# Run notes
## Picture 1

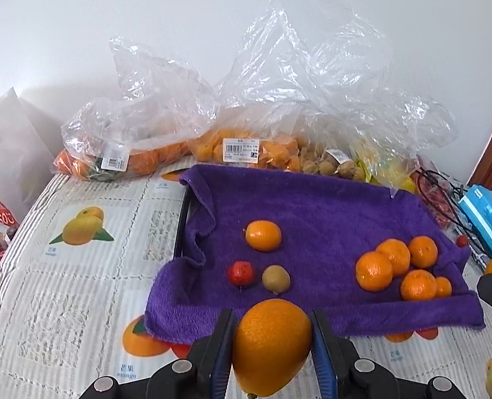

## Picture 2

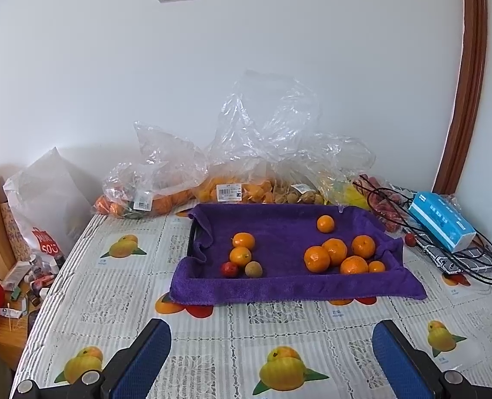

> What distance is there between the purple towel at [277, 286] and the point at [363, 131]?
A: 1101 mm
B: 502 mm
B
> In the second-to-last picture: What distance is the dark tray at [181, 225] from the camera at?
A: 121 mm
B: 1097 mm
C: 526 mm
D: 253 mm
D
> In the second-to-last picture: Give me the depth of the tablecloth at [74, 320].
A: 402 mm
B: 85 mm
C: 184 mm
C
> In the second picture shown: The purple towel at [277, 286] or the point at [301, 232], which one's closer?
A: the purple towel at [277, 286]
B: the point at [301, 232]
A
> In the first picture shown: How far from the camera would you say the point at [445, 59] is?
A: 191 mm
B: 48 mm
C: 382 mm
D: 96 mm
C
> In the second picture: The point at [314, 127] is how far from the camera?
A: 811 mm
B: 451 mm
B
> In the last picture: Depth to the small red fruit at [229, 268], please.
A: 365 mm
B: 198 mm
A
